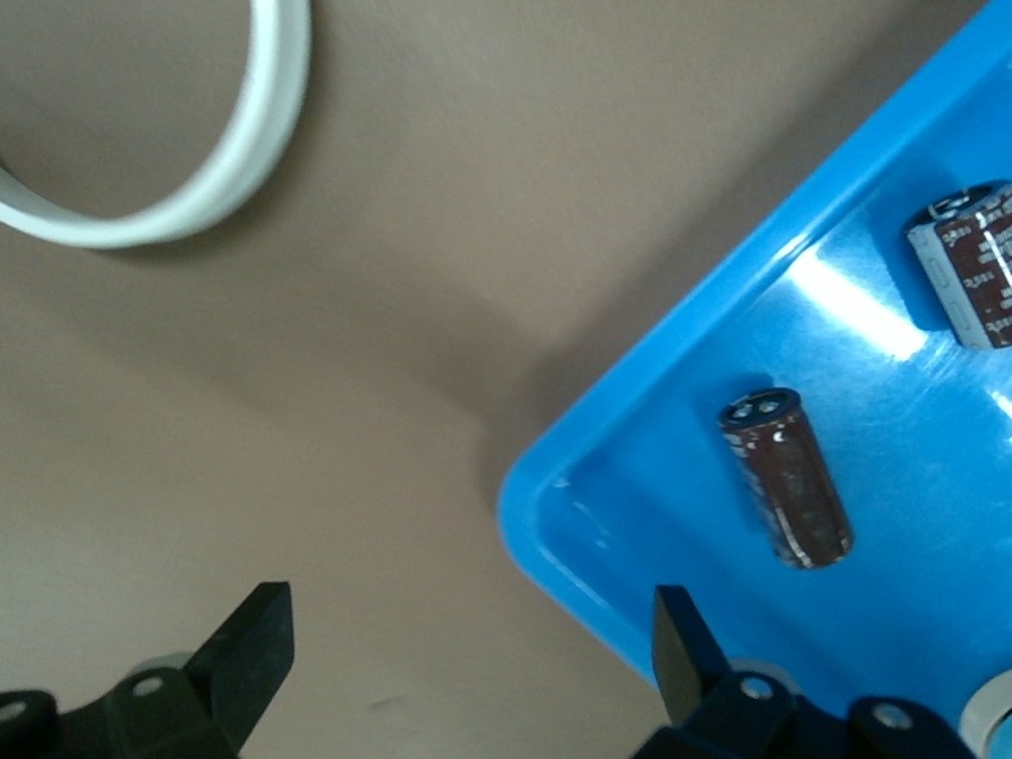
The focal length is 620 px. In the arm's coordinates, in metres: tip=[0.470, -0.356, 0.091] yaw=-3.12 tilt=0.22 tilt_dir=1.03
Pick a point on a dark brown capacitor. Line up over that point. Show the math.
Dark brown capacitor: at (767, 430)
Where the gripper would land: (503, 507)
Error right in the picture ≈ 0.092 m
Error up in the picture ≈ 0.031 m
Picture right, in the arm's axes = (cos(yaw), sin(yaw)) = (cos(-3.12), sin(-3.12)) = (-1.000, -0.022)
Picture up, in the arm's axes = (-sin(yaw), cos(yaw)) = (0.022, -1.000)
Move = error right × picture right + error up × picture up = 0.092 × (-1.000, -0.022) + 0.031 × (0.022, -1.000) = (-0.091, -0.033) m
Target = tip + move = (0.470, -0.356) + (-0.091, -0.033) = (0.379, -0.389) m
Distance to move = √((-0.091)² + (-0.033)²) = 0.097 m
Lined up already (within 0.02 m)? 0.097 ≥ 0.02, so no
